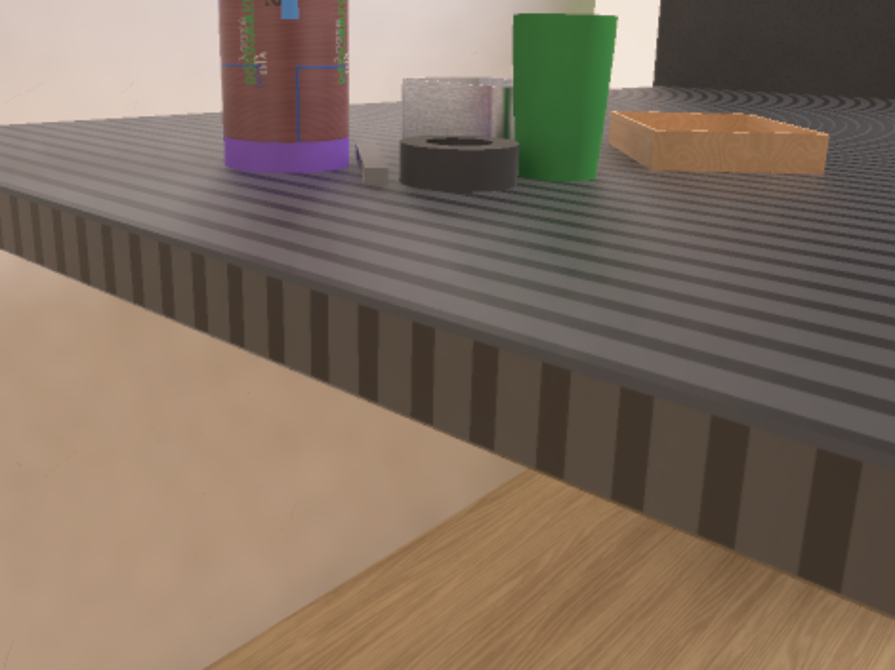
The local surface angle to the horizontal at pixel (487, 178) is 90 deg.
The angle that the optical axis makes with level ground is 20 deg.
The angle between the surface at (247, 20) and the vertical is 0 deg.
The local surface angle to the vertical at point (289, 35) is 0 deg.
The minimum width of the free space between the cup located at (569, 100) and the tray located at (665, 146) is 3.7 centimetres.
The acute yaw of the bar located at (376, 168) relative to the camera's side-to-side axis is 82 deg.
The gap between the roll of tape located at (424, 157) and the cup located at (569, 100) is 0.8 centimetres.
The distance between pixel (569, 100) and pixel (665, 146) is 7.9 centimetres.
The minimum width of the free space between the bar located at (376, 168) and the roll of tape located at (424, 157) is 0.6 centimetres.
